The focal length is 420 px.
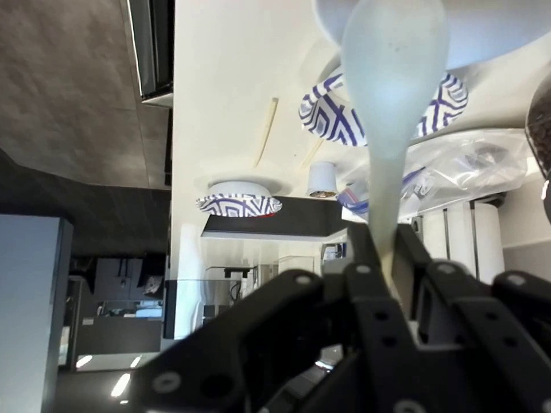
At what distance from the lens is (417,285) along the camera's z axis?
0.439 ft

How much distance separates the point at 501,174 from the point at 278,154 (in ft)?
0.94

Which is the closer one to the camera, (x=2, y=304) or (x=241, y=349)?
(x=241, y=349)

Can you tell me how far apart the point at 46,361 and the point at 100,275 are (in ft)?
9.26

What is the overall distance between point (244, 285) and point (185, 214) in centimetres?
162.7

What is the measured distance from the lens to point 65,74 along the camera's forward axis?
2158 millimetres

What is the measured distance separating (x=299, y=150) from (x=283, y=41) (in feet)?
0.80

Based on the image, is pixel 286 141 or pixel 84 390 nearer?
pixel 286 141

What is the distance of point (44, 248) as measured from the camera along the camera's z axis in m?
4.83

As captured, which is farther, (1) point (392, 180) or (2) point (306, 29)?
(2) point (306, 29)

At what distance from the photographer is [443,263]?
12.8 cm

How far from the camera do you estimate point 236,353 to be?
0.09 metres

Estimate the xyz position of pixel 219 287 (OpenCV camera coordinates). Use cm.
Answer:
(-47.0, 68.6, 361.4)

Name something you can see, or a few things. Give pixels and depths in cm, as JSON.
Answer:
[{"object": "blue-patterned paper bowl", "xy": [333, 117], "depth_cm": 43.2}, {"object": "plastic spoon", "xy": [395, 74], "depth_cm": 16.6}]

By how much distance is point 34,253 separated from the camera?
4780 mm

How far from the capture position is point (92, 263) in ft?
23.82

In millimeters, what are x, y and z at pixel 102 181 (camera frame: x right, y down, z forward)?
(-1608, -233, 4059)

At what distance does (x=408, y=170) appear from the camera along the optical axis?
1.581 ft
